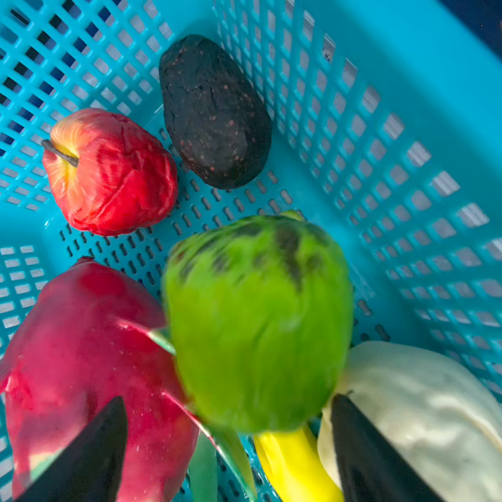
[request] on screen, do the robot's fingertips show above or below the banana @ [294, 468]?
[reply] Above
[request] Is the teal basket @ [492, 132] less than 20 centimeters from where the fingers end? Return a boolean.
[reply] True
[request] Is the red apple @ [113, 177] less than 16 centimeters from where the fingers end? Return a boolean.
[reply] True
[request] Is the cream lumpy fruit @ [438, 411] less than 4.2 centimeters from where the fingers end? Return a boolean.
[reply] False
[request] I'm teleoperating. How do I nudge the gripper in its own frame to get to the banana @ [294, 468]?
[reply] Right by 3.4 centimeters, then down by 6.8 centimeters, then forward by 1.8 centimeters
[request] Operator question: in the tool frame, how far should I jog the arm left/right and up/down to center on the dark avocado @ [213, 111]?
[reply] Left by 0.6 centimeters, then up by 8.0 centimeters
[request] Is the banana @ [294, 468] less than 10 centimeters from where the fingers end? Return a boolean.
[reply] True
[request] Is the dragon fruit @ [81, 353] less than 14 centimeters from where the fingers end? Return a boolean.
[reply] True
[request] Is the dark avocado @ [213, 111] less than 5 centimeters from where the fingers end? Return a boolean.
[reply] False
